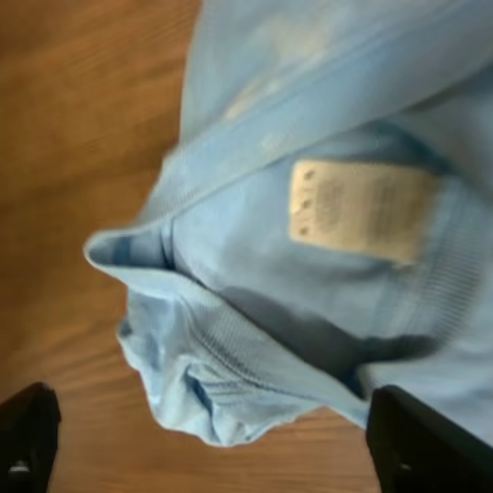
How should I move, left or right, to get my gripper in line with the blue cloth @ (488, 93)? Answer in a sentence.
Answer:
For alignment with the blue cloth @ (488, 93), the direction of travel is right.
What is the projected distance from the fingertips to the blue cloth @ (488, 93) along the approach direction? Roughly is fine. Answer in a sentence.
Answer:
Counting only the direction the gripper points, the blue cloth @ (488, 93) is ahead of the jaw tips by 0.09 m.
